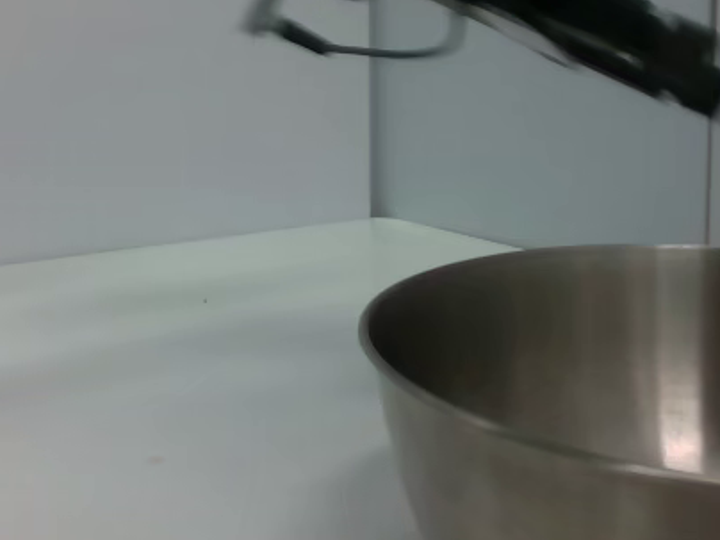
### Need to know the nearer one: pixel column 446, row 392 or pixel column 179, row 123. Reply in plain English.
It's pixel column 446, row 392.

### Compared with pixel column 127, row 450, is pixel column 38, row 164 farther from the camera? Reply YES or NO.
YES

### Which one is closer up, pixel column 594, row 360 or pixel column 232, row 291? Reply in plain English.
Pixel column 594, row 360 sits closer.

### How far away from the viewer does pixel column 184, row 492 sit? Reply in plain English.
About 42.2 cm from the camera.

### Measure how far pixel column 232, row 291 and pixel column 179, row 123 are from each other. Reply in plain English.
Best guess: 20.1 cm.

